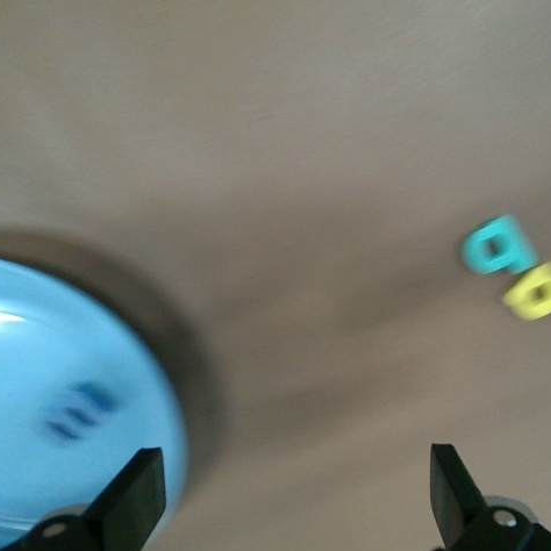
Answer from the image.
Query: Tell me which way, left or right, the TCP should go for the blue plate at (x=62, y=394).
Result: Left.
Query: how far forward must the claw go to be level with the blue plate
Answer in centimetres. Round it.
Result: 8 cm.
